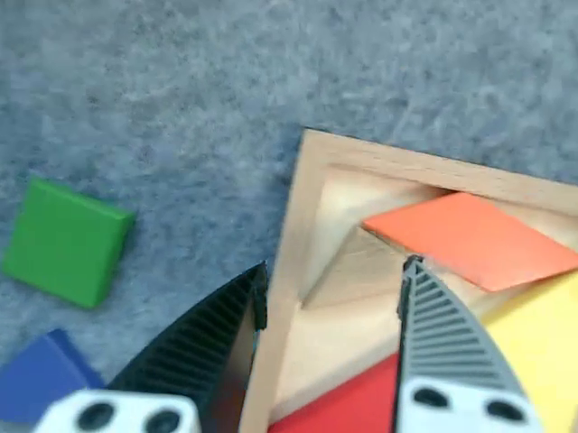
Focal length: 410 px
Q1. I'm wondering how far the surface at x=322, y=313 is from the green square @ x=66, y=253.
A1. about 9.0 centimetres

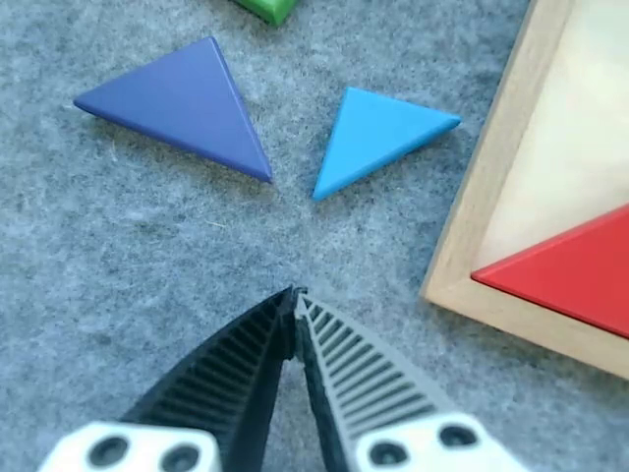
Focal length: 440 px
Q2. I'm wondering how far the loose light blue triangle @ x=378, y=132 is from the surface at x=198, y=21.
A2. about 6.9 centimetres

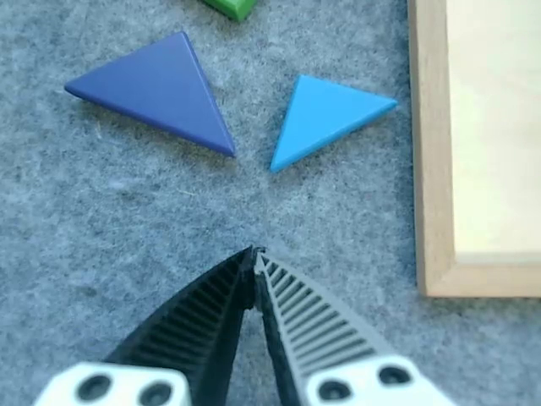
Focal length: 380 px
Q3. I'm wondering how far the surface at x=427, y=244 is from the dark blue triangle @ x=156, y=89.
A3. about 10.3 centimetres

